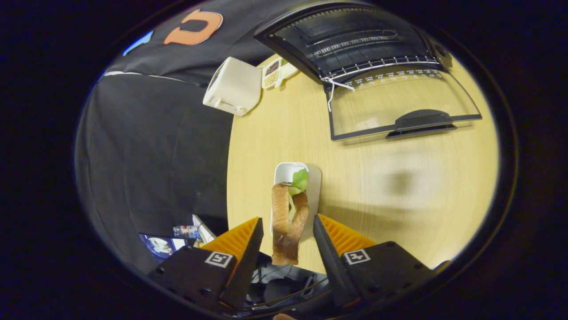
Prompt: How far away does the pale wood-grain table located at [399, 186] sit from the point where this was shot (centimeters)? Roughly is fine.
Response: It's about 16 cm away.

Prompt: Say the depth of the cream toaster located at [234, 86]. Give it in centimeters. Roughly is fine.
Response: That's 32 cm.

Prompt: Find the real distance, not the image one, between the cream toaster located at [234, 86] and the white tray located at [284, 171]. Give it in centimeters. Roughly is fine.
Response: Straight line: 30 cm.

Prompt: Say the depth of the white tray located at [284, 171]. Give it in centimeters. Roughly is fine.
Response: 27 cm, roughly.

Prompt: As seen in the photo, which lies farther from the camera: point [349, 140] or point [183, 114]?
Response: Point [183, 114], I'd say.

